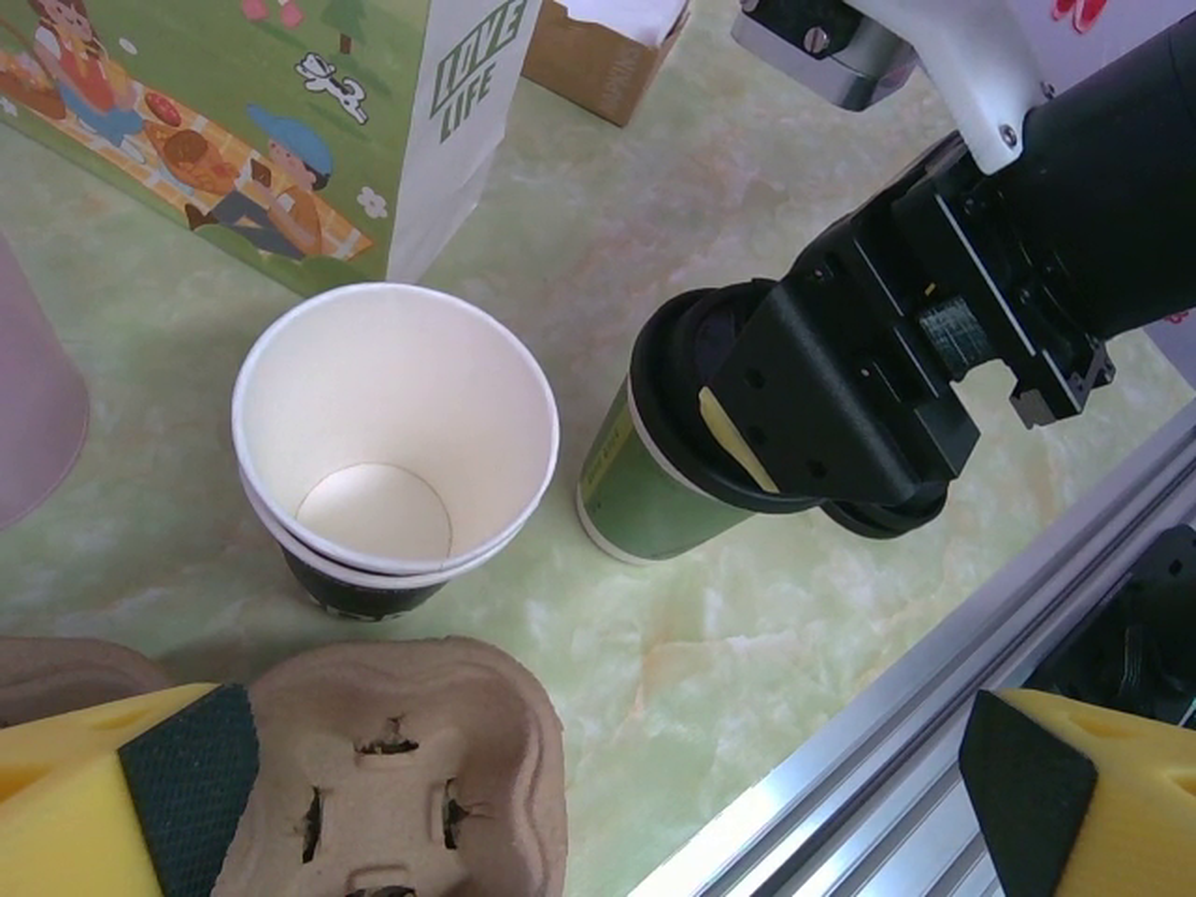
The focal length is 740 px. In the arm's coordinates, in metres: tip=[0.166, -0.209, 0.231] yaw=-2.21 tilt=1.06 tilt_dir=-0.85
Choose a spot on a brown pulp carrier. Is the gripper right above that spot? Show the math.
Brown pulp carrier: pixel (374, 767)
Going straight down, the gripper lands at: (413, 786)
Gap right in the image ~ -0.014 m
Gap up in the image ~ 0.006 m
Image right, in the arm's axes = (cos(yaw), sin(yaw)) = (cos(-2.21), sin(-2.21)) = (-0.597, -0.803)
Image up, in the arm's axes = (-sin(yaw), cos(yaw)) = (0.803, -0.597)
Move = gap right * image right + gap up * image up = -0.014 * (-0.597, -0.803) + 0.006 * (0.803, -0.597) = (0.013, 0.008) m
New position = tip + move = (0.166, -0.209) + (0.013, 0.008) = (0.179, -0.201) m
Distance to move = sqrt(0.013**2 + 0.008**2) = 0.015 m
Lined up (within 0.02 m)? 0.015 < 0.02, so yes
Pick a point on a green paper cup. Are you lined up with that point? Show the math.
Green paper cup: pixel (645, 496)
Going straight down, the gripper lands at: (413, 786)
Gap right in the image ~ 0.067 m
Gap up in the image ~ 0.100 m
Image right, in the arm's axes = (cos(yaw), sin(yaw)) = (cos(-2.21), sin(-2.21)) = (-0.597, -0.803)
Image up, in the arm's axes = (-sin(yaw), cos(yaw)) = (0.803, -0.597)
Move = gap right * image right + gap up * image up = 0.067 * (-0.597, -0.803) + 0.100 * (0.803, -0.597) = (0.040, -0.114) m
New position = tip + move = (0.166, -0.209) + (0.040, -0.114) = (0.206, -0.323) m
Distance to move = sqrt(0.040**2 + (-0.114)**2) = 0.121 m
Lined up (within 0.02 m)? 0.121 >= 0.02, so no
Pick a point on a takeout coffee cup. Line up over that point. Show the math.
Takeout coffee cup: pixel (393, 430)
Going straight down, the gripper lands at: (413, 786)
Gap right in the image ~ -0.027 m
Gap up in the image ~ 0.122 m
Image right, in the arm's axes = (cos(yaw), sin(yaw)) = (cos(-2.21), sin(-2.21)) = (-0.597, -0.803)
Image up, in the arm's axes = (-sin(yaw), cos(yaw)) = (0.803, -0.597)
Move = gap right * image right + gap up * image up = -0.027 * (-0.597, -0.803) + 0.122 * (0.803, -0.597) = (0.114, -0.051) m
New position = tip + move = (0.166, -0.209) + (0.114, -0.051) = (0.280, -0.260) m
Distance to move = sqrt(0.114**2 + (-0.051)**2) = 0.125 m
Lined up to begin with (within 0.02 m)? 0.125 >= 0.02, so no
